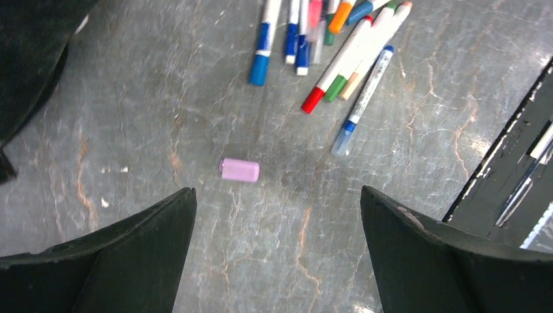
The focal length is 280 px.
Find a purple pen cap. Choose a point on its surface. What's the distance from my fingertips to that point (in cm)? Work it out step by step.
Where the fingertips would meet: pixel (277, 192), depth: about 14.9 cm
Purple pen cap: pixel (239, 169), depth: about 31.0 cm
Forward = object depth - fingertip depth = 31.0 - 14.9 = 16.1 cm
Right of the fingertips: about -4.4 cm
Down from the fingertips: about -0.5 cm
Total distance = sqrt(forward^2 + right^2 + down^2) = sqrt(16.1^2 + (-4.4)^2 + (-0.5)^2) = 16.7 cm
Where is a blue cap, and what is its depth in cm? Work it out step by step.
Position in the image: (258, 74)
Edges: (256, 85), (262, 55)
Apparent size = sqrt((262 - 256)^2 + (85 - 55)^2) = 31 px
Actual size: about 3.1 cm
Distance from the camera = focal length * actual size / apparent size = 280 * 3.1 / 31 = 28.0 cm
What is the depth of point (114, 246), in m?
0.077
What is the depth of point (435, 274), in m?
0.076
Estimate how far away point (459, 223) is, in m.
0.368
